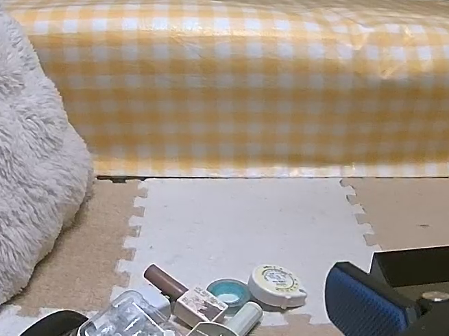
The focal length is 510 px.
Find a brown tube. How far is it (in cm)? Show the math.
Pixel: (171, 288)
Edge pixels: (145, 269), (181, 295)
Apparent size = sqrt((181 - 145)**2 + (295 - 269)**2) = 44 px
Actual size ~ 4.3 cm
Depth = focal length * actual size / apparent size = 510 * 4.3 / 44 = 49.8 cm
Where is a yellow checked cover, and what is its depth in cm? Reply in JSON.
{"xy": [171, 78], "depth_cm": 66.1}
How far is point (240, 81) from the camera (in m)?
0.65
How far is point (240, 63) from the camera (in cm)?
63.9
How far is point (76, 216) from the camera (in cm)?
65.7
